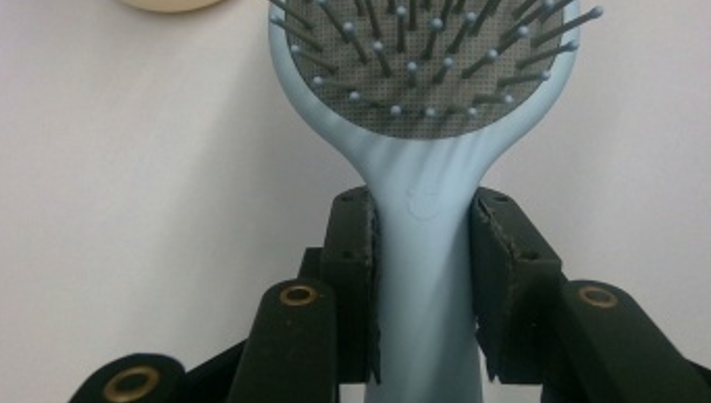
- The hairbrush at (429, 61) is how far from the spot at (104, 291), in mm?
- 181 mm
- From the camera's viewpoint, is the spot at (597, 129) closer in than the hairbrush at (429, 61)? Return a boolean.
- false
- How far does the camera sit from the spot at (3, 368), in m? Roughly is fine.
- 0.20 m
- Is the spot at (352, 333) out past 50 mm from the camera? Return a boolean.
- true
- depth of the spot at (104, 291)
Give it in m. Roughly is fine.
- 0.20 m
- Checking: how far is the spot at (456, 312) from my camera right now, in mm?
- 88 mm
